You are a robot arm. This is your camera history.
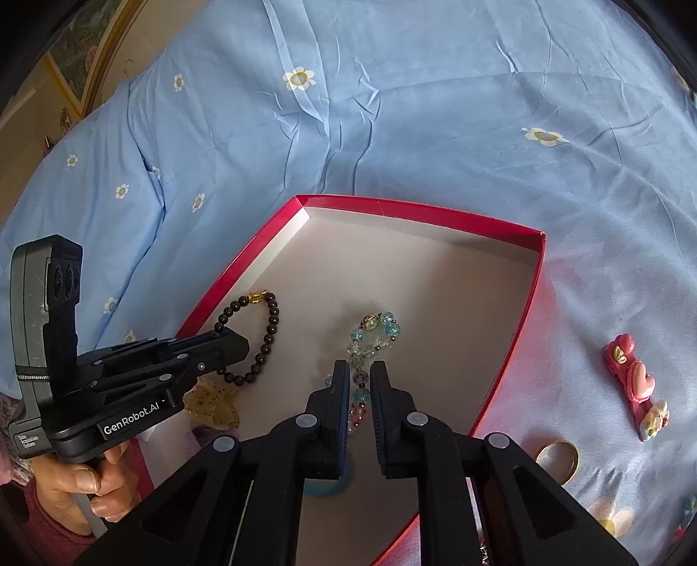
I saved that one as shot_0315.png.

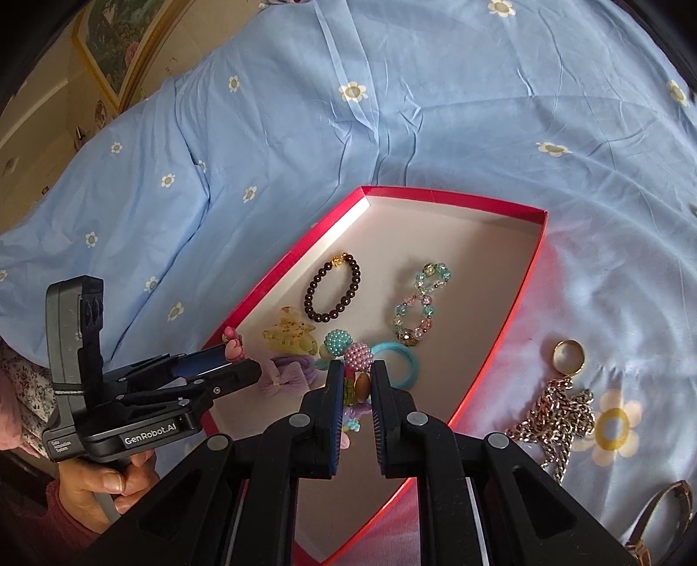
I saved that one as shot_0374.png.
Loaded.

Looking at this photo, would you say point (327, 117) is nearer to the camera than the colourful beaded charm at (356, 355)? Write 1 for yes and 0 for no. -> 0
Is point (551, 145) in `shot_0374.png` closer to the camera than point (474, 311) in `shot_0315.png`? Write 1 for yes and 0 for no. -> 0
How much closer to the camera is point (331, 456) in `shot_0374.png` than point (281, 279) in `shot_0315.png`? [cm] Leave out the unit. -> 14.9
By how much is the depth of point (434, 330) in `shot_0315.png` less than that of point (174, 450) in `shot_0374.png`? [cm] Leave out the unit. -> 7.1
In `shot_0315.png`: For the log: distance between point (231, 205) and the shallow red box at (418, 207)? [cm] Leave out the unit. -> 34.2
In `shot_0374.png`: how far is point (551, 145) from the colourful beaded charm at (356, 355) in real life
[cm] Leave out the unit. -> 34.3
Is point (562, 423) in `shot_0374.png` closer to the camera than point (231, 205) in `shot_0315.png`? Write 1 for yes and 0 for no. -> 1
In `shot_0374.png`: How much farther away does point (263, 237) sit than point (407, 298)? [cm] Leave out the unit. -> 19.0
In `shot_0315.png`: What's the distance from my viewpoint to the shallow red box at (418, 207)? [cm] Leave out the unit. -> 16.1
